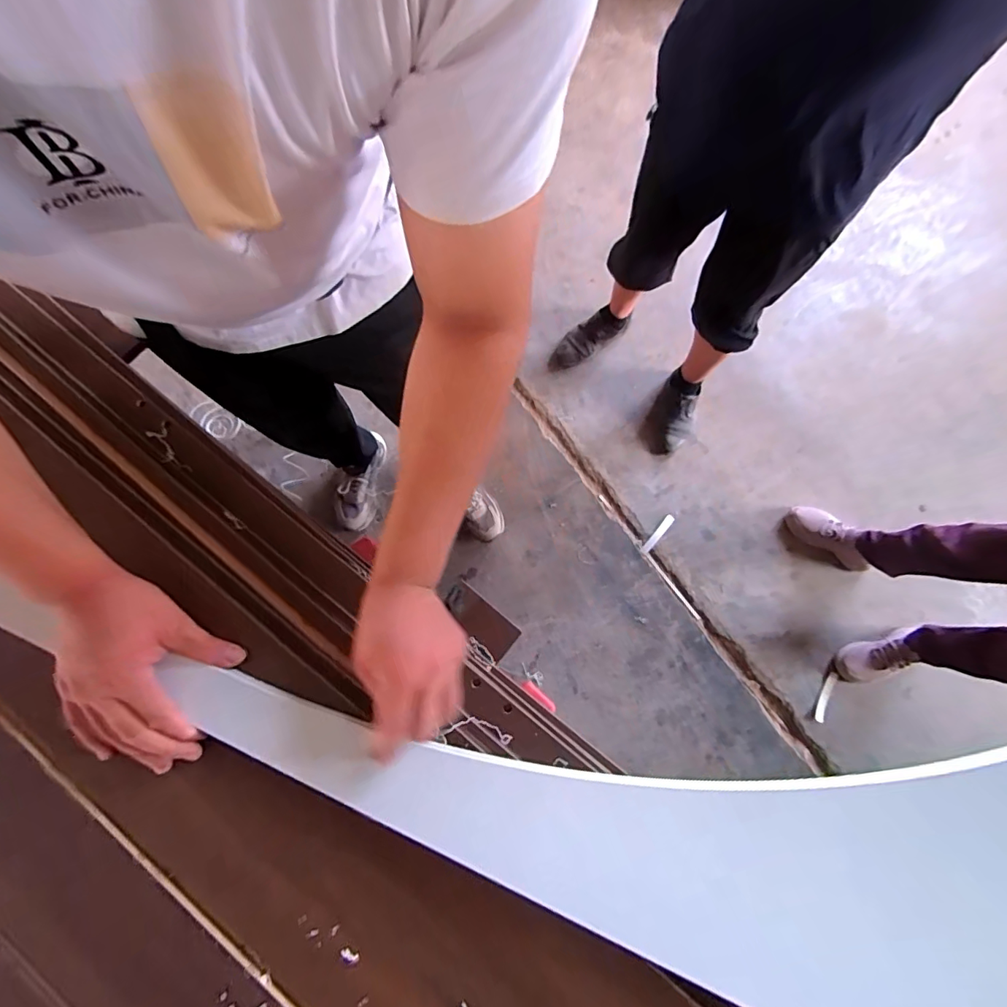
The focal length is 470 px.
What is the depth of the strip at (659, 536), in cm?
140.0
